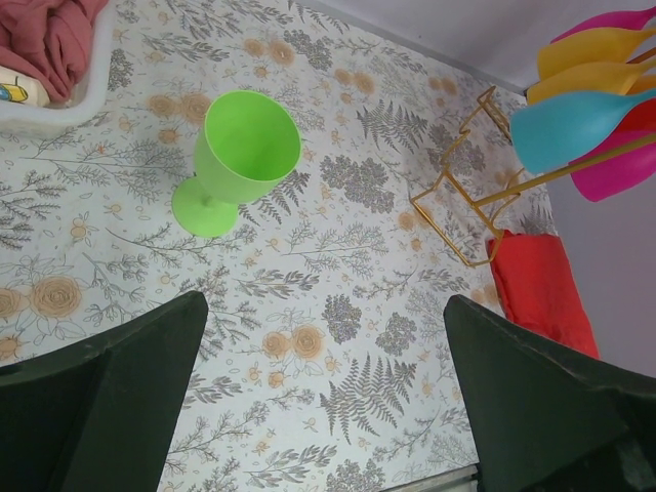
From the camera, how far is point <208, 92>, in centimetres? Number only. 50.1
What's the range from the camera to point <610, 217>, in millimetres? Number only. 783
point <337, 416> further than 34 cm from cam yes
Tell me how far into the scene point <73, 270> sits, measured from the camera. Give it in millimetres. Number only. 377
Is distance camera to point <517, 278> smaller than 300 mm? no
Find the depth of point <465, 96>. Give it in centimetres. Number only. 78.7
